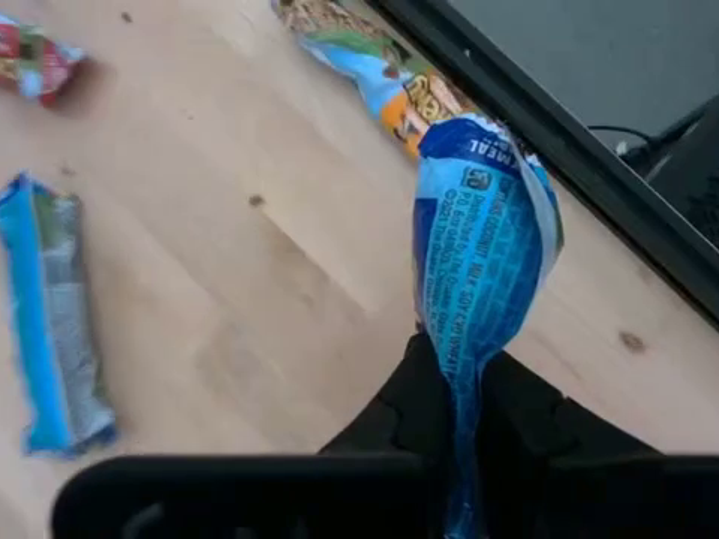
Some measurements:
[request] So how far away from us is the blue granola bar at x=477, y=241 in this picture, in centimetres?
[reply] 8.2 centimetres
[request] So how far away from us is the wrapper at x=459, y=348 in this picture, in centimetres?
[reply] 8.3 centimetres
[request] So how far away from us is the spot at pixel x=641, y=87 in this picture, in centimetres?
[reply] 104.5 centimetres
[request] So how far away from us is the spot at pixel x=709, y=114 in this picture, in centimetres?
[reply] 52.3 centimetres
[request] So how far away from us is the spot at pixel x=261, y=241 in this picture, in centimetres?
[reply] 24.4 centimetres
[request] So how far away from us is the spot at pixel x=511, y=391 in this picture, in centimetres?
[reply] 7.4 centimetres
